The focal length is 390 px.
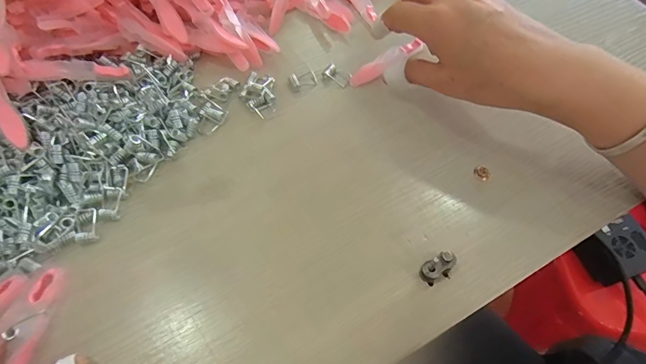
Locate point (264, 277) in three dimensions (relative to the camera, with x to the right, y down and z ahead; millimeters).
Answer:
(-39, 63, 255)

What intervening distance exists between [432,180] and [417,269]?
0.071 metres

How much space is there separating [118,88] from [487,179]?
0.294m

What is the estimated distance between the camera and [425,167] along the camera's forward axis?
0.971 ft

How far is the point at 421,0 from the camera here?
0.270 m

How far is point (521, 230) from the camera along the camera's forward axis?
0.270m

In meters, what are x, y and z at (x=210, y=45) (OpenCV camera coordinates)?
(-0.096, -0.116, 0.330)

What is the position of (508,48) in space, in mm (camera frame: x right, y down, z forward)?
(112, -80, 233)

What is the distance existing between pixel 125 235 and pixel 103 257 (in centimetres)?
1.9

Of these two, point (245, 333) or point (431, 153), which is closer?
point (245, 333)

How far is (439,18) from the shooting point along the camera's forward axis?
25.1 centimetres

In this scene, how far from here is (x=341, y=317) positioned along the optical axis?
244mm

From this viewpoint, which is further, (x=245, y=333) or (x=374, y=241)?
(x=374, y=241)

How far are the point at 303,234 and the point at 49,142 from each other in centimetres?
19.3

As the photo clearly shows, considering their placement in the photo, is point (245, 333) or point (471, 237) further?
point (471, 237)

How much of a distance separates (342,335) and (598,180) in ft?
0.721

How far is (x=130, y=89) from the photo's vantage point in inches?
12.03

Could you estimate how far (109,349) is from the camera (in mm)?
230

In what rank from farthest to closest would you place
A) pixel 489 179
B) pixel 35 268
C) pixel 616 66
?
pixel 489 179, pixel 35 268, pixel 616 66

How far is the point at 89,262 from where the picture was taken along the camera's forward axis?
25.4 centimetres

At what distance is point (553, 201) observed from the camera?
0.284 meters

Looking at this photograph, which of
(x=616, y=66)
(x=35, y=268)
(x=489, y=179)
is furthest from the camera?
(x=489, y=179)

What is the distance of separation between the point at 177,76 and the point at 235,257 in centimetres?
16.5
